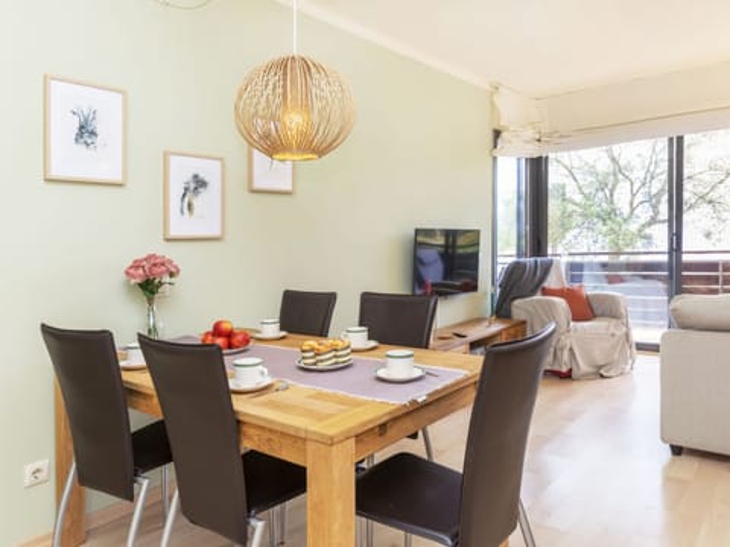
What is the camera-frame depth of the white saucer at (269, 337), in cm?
255.1
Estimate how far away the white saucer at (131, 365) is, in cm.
201.5
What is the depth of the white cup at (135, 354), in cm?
207.4
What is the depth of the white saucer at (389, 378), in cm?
180.7
